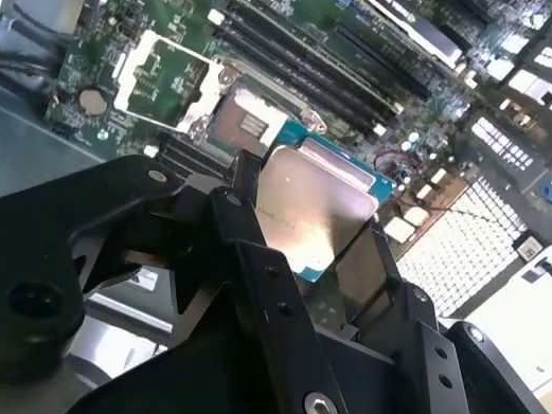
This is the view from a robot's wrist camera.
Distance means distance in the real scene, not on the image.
the spot at pixel (298, 50) / the spot at pixel (447, 12) distance: 0.11 m
the spot at pixel (492, 361) / the spot at pixel (317, 390) distance: 0.06 m
depth at the spot at pixel (317, 390): 0.06 m
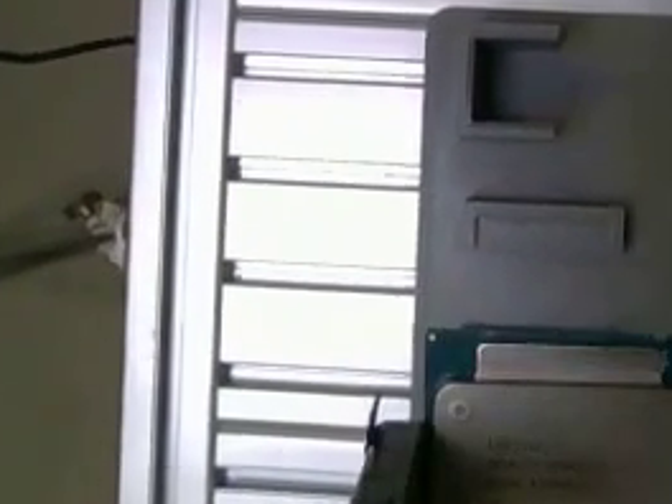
the spot at pixel (342, 72) / the spot at pixel (14, 357) distance: 1.03 m
the spot at pixel (497, 378) / the spot at pixel (34, 385) distance: 1.22 m
depth at the spot at pixel (34, 385): 1.31 m
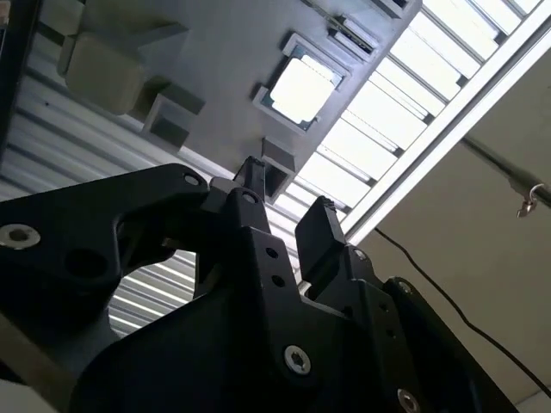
the spot at pixel (62, 185) / the spot at pixel (528, 243) distance: 1.61 m
the spot at pixel (509, 223) / the spot at pixel (19, 131) distance: 1.52 m
depth at the spot at pixel (527, 224): 1.31 m
